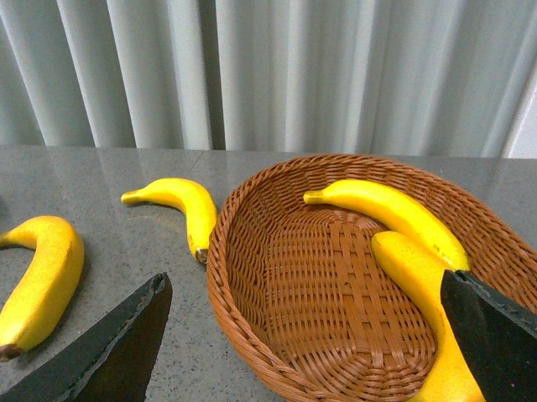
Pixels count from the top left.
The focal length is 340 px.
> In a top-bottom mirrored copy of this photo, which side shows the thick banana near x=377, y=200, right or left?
right
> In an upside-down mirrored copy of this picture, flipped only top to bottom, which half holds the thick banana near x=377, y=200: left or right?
right
